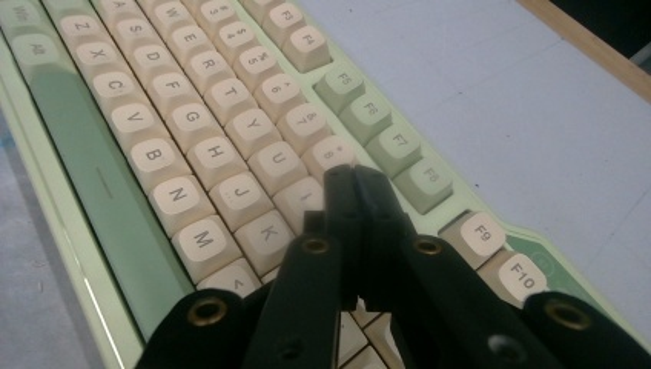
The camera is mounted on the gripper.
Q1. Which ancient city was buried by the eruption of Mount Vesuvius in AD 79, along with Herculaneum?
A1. Pompeii

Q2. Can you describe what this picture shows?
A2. A black gripper is held over a computer keyboard with cream and green keys on a pale surface.

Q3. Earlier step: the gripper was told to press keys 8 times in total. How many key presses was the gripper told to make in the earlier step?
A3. It was told to make 8 key presses.

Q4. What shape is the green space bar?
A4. It is a long, narrow bar with a roughly rectangular shape.

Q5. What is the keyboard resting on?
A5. The keyboard is resting on a pale, greyish table.

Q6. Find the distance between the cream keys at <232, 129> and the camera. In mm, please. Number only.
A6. 133

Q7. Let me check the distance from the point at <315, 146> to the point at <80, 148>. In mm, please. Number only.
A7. 84

